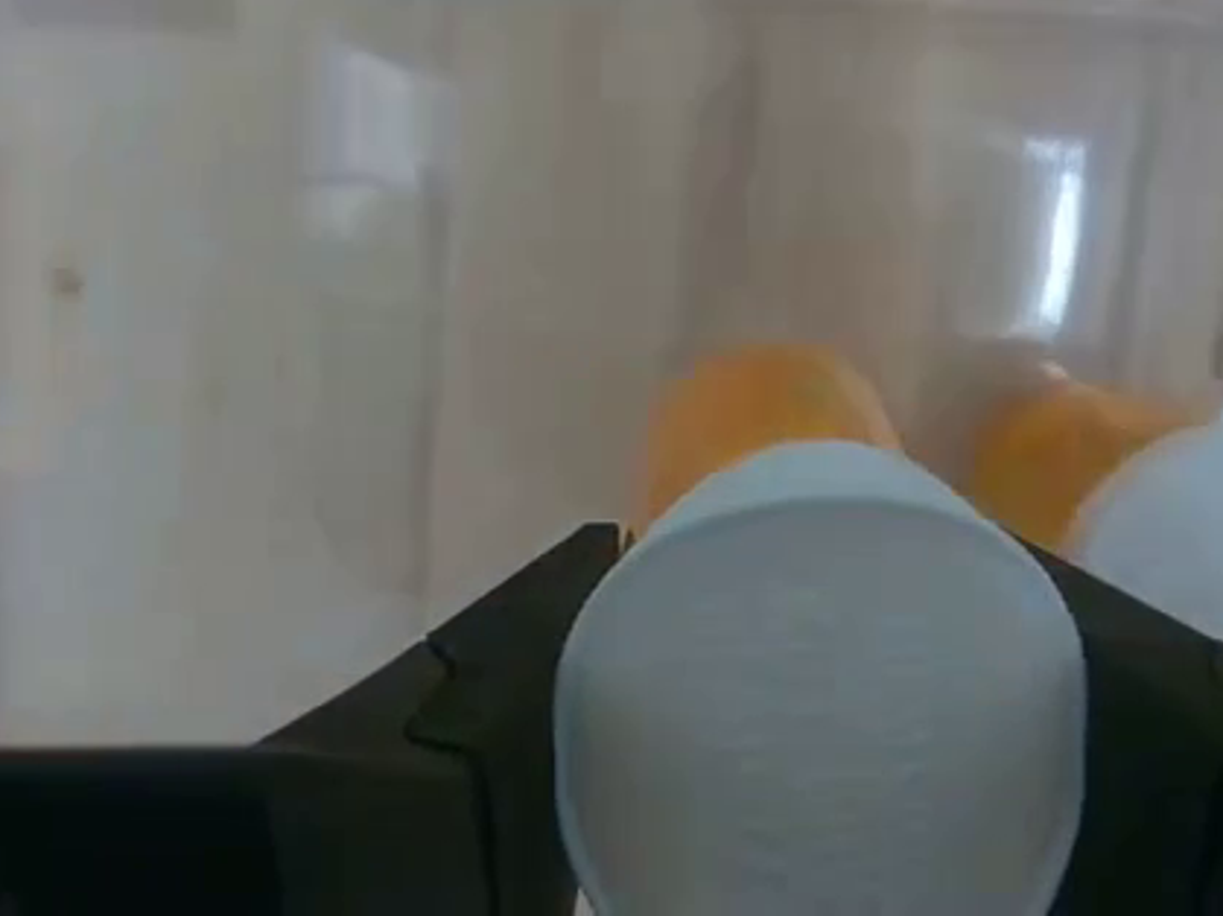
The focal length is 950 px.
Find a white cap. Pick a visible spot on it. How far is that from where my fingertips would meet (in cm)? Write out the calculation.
Where the fingertips would meet: pixel (790, 557), depth ~ 10.9 cm
White cap: pixel (818, 669), depth ~ 7.1 cm
Forward = object depth - fingertip depth = 7.1 - 10.9 = -3.8 cm
Right of the fingertips ~ -0.2 cm
Down from the fingertips ~ 0.2 cm
Straight-line distance = sqrt(forward**2 + right**2 + down**2) = sqrt((-3.8)**2 + (-0.2)**2 + 0.2**2) = 3.8 cm
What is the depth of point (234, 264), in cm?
17.8
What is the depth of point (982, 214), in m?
0.159
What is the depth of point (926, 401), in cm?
16.5
